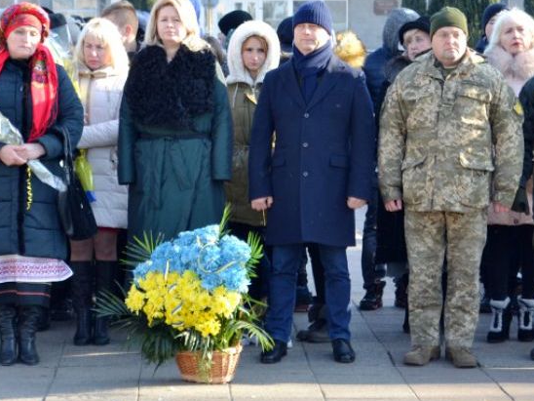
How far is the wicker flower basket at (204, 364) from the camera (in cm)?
676.6
